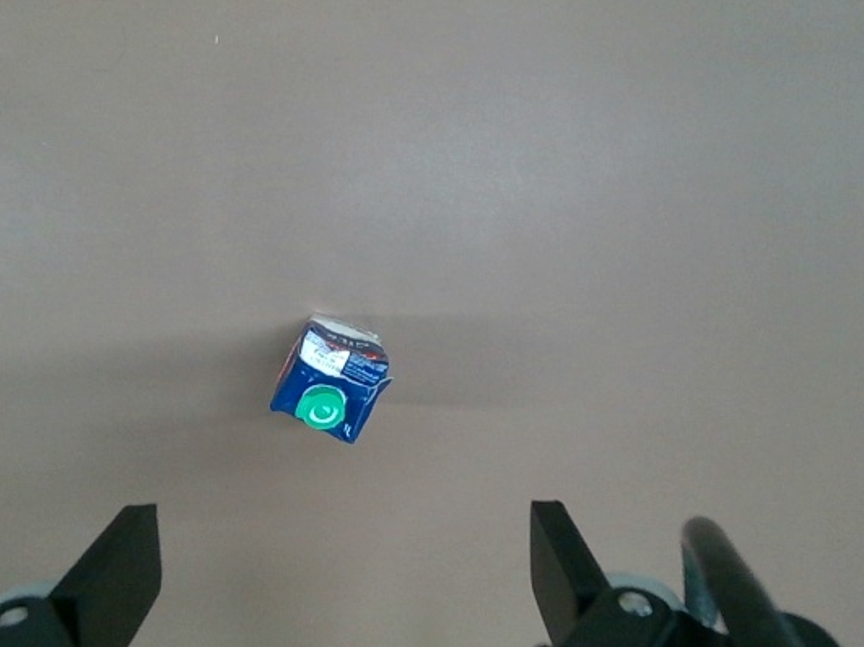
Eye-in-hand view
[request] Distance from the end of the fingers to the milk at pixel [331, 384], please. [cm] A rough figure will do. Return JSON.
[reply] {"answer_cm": 29}
